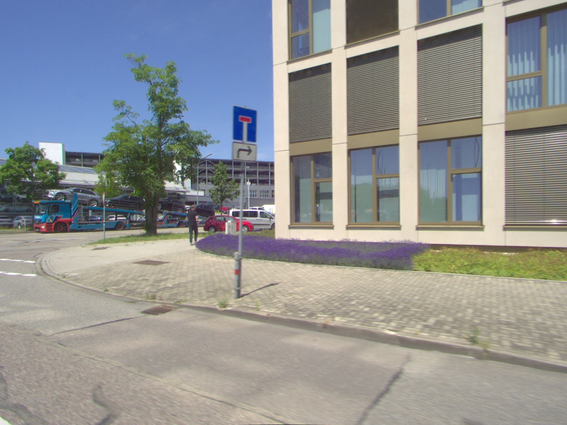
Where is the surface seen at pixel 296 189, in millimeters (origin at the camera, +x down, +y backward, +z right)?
(-1017, -16179, 574)

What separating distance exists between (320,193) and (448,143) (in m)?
7.24

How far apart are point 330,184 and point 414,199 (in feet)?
12.2

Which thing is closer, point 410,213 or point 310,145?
point 410,213

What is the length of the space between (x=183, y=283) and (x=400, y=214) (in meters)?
8.58

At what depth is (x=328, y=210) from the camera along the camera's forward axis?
1515 centimetres

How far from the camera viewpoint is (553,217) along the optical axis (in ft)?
35.7

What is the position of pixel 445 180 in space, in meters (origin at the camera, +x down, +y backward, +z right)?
(-1.12, -12.77, 5.91)

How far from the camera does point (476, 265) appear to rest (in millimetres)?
9036

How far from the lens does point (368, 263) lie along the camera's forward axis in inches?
375

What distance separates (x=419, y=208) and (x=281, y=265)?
5.89m

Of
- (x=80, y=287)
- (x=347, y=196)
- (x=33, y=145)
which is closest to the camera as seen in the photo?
(x=80, y=287)

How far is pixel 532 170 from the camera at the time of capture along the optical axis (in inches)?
439

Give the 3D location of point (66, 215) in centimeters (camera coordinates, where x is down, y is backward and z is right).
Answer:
(25, -3161, -1977)

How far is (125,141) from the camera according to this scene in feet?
69.1

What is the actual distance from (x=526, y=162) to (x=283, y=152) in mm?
9021

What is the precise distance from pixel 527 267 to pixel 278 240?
8.77 m

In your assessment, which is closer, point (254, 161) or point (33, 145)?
point (254, 161)

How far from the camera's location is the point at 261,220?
30738mm

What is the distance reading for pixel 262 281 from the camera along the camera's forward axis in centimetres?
838

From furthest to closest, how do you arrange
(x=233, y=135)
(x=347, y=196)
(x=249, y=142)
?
(x=347, y=196) → (x=249, y=142) → (x=233, y=135)

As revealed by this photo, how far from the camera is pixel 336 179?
47.1 feet
